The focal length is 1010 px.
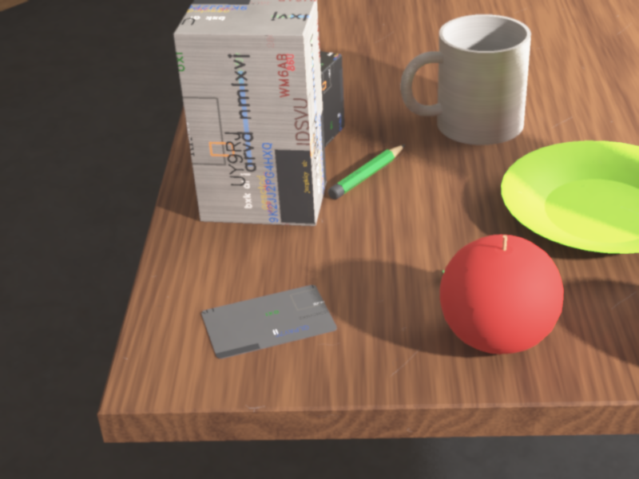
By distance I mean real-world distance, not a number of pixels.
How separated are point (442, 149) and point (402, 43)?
222 mm

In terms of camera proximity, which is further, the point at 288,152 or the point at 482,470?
the point at 482,470

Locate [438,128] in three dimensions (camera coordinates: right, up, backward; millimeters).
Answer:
(109, 101, -918)

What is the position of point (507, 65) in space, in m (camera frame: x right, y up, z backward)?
(0.159, 0.147, -0.849)

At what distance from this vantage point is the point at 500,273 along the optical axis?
629mm

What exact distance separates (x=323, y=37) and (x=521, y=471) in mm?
774

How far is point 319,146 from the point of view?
806mm

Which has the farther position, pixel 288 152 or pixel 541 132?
pixel 541 132

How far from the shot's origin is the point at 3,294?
1932mm

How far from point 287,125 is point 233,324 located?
155 mm

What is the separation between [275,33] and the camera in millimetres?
710

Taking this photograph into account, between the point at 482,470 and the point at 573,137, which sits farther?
the point at 482,470

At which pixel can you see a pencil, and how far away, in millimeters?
(363, 172), 846 millimeters

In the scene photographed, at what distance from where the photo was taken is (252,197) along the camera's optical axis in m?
0.793

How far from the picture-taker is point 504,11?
1.122 meters

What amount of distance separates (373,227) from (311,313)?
0.376 ft

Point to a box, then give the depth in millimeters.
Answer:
(254, 109), 746 millimeters

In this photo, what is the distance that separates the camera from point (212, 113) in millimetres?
753

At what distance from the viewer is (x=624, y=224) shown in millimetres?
777
